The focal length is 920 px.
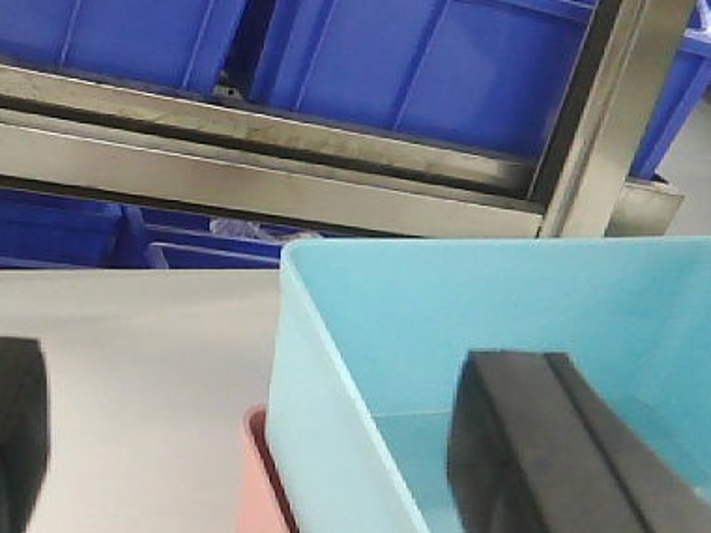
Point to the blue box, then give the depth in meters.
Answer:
[363, 455], 0.326 meters

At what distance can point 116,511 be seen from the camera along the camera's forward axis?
0.513 meters

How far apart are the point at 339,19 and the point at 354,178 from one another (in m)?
0.142

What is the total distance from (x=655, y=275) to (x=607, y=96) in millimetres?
243

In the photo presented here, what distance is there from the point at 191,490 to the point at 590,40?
46.6 cm

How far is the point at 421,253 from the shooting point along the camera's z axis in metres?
0.470

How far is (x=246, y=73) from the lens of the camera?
32.15 inches

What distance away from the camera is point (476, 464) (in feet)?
0.350

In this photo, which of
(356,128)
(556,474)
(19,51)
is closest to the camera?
(556,474)

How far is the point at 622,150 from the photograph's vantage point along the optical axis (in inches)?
30.51

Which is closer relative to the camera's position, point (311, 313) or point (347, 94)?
point (311, 313)

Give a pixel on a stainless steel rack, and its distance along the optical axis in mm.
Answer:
[204, 154], 759 mm

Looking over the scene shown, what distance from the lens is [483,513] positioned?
4.12 inches

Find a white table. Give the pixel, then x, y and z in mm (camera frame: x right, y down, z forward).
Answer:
[111,343], at (-169, 54, 631)

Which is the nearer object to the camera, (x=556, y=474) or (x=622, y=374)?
(x=556, y=474)

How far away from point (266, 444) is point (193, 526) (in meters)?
0.108

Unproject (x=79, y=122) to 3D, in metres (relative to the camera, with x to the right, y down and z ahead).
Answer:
(-0.218, -0.114, 0.710)

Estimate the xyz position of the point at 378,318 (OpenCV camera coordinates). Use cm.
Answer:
(1.2, 2.7, 49.1)

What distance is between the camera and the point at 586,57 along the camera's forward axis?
2.476 feet

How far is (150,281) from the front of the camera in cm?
69.5
